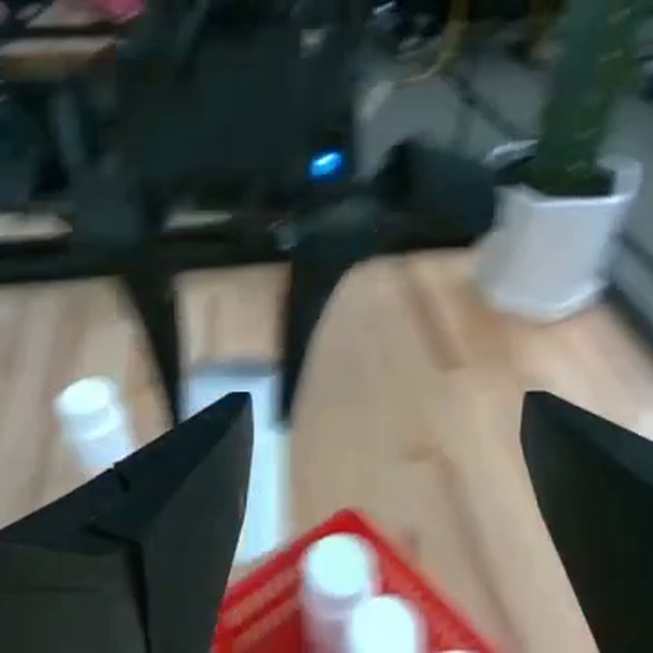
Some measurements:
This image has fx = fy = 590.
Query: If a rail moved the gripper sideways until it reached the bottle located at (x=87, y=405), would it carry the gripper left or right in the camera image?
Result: Left
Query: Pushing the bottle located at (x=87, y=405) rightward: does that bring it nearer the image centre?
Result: Yes
